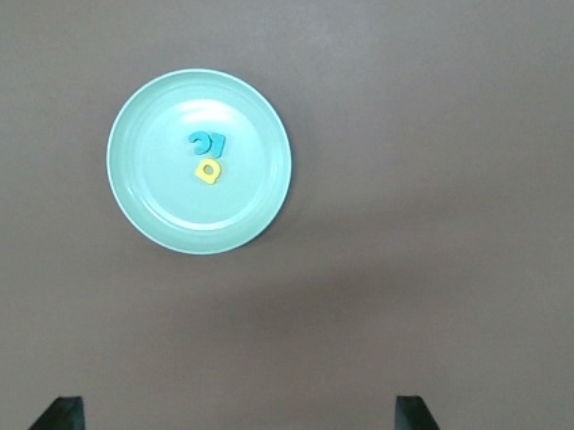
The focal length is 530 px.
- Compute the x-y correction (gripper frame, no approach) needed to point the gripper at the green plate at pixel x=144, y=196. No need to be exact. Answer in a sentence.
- Getting the TCP in line with the green plate at pixel x=144, y=196 takes 0.13 m to the left and 0.04 m up.
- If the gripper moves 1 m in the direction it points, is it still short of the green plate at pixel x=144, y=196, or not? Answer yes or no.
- no
